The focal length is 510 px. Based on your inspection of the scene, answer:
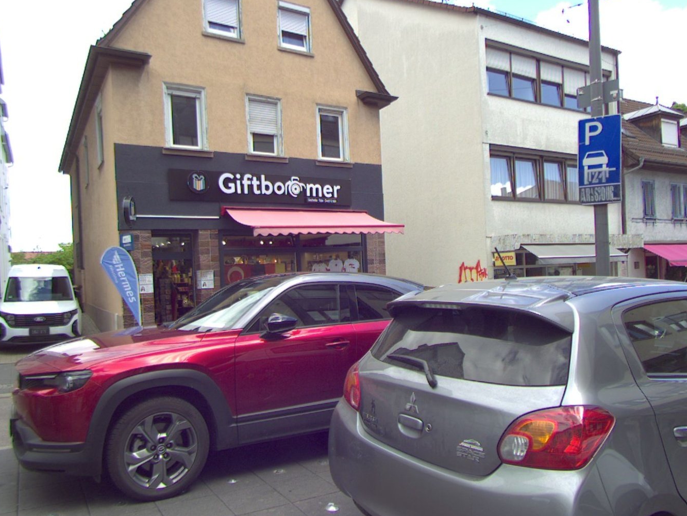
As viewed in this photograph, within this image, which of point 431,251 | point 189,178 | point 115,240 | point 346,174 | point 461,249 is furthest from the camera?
point 431,251

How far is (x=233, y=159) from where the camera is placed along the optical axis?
12.4 m

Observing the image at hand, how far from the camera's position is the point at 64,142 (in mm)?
17101

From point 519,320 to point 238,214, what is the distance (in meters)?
10.1

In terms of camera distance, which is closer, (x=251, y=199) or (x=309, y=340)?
(x=309, y=340)

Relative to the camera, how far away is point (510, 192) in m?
18.4

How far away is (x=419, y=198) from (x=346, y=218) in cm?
768

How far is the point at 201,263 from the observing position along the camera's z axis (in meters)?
11.9

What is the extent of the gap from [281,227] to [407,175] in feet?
34.8

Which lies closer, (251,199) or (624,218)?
(251,199)

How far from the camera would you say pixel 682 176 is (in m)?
24.6

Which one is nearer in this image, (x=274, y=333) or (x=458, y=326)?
(x=458, y=326)

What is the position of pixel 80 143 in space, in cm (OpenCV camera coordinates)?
(-838, -350, 1590)

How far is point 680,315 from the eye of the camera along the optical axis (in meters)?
2.49

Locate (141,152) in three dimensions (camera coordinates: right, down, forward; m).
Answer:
(-4.49, -2.24, 11.19)

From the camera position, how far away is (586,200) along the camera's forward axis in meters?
5.76

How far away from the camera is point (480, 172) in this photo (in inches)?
685

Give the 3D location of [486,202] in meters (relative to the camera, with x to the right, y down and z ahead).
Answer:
(4.83, -1.79, 17.46)

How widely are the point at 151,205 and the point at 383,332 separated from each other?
383 inches

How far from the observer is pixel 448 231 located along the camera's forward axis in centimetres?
1869

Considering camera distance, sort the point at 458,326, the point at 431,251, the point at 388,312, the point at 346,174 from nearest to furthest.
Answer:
the point at 458,326, the point at 388,312, the point at 346,174, the point at 431,251

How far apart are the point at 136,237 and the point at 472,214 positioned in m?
11.2

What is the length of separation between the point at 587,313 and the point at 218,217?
10825 millimetres
